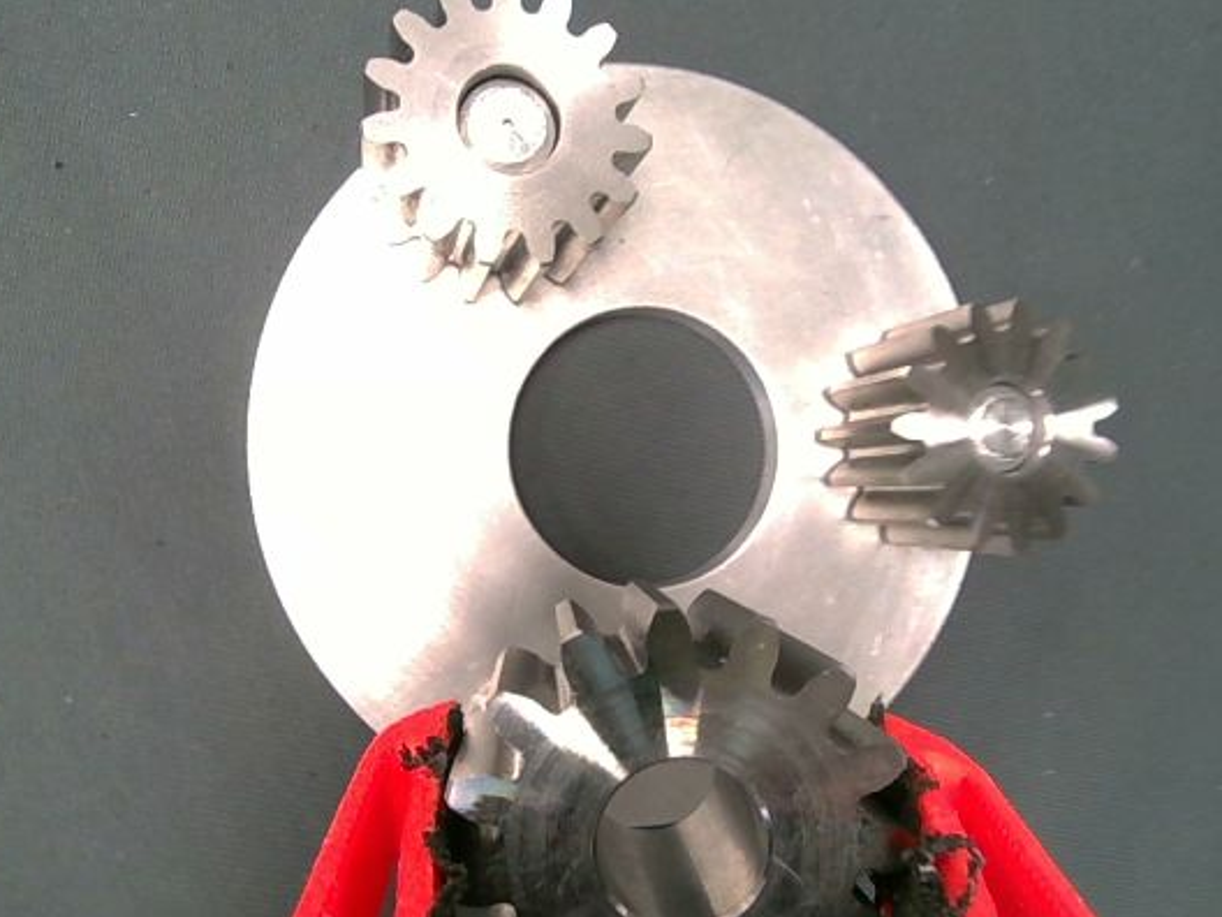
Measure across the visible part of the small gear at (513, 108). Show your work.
Physical size ~ 4.4 cm
Edges: (403, 238), (577, 35)
Apparent size = sqrt((577 - 403)**2 + (238 - 35)**2) = 267 px
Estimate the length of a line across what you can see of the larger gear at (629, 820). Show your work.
Physical size ~ 3.9 cm
Edges: (449, 803), (889, 845)
Apparent size = sqrt((889 - 449)**2 + (845 - 803)**2) = 442 px
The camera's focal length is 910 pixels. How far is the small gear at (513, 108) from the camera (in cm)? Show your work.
Distance from the camera = focal length * physical size / apparent size = 910 * 4.4 / 267 = 15.0 cm
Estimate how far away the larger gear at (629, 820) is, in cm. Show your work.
Distance from the camera = focal length * physical size / apparent size = 910 * 3.9 / 442 = 8.0 cm
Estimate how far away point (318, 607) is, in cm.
15.8
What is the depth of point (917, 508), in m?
0.157
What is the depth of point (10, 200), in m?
0.149
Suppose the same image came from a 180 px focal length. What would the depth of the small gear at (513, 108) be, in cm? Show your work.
Distance from the camera = focal length * physical size / apparent size = 180 * 4.4 / 267 = 3.0 cm
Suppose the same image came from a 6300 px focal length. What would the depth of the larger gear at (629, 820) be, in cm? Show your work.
Distance from the camera = focal length * physical size / apparent size = 6300 * 3.9 / 442 = 55.6 cm
